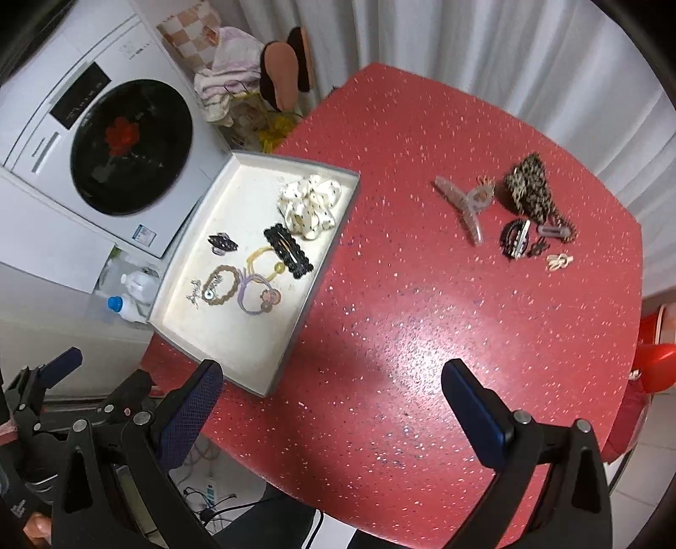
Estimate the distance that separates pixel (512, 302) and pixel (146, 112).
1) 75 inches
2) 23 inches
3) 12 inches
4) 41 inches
4)

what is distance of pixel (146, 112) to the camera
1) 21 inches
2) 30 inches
1)

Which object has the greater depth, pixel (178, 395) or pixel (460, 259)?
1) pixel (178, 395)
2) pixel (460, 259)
2)

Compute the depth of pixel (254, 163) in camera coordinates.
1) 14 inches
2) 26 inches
1)

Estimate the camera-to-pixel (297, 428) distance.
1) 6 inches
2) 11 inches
2)

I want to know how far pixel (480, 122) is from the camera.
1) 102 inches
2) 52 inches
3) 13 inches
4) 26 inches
3)

